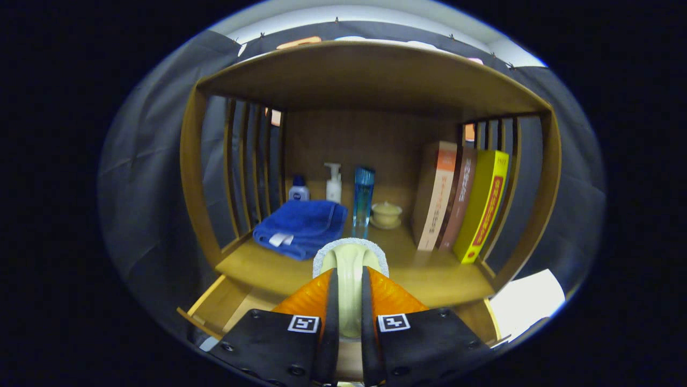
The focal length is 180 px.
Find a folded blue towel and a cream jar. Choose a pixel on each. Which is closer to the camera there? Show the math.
Folded blue towel: at (300, 226), depth: about 35.3 cm
Cream jar: at (386, 214), depth: about 45.7 cm
Compare the depths: 35.3 < 45.7
Answer: folded blue towel
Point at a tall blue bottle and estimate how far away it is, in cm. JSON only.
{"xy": [363, 201], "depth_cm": 49.3}
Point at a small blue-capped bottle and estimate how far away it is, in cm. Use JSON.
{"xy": [298, 192], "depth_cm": 51.2}
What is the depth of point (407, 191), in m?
0.523
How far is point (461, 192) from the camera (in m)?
0.327
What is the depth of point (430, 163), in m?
0.371
